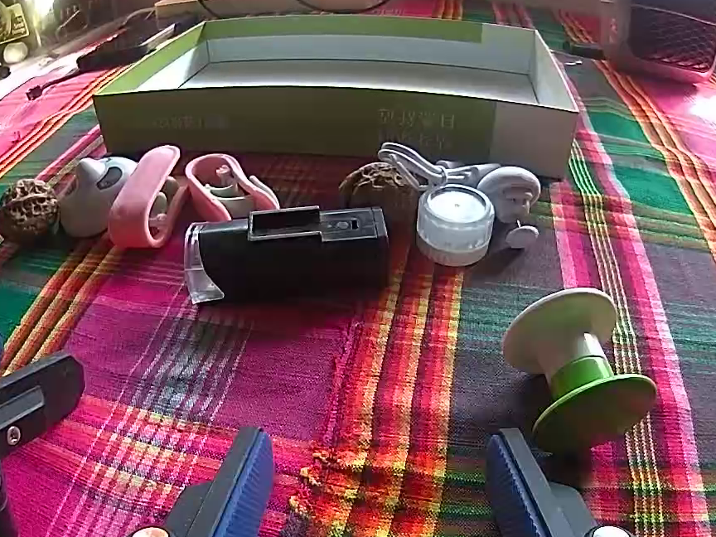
In a 1x2 grid whose cells are indexed by increasing x, which cell contains the green-and-white box at column 505, row 73, column 0 or column 1?
A) column 1
B) column 0
A)
If this photo were rotated 360 degrees, which side would the green-and-white box at column 505, row 73 be on, left or right?
A) right
B) left
A)
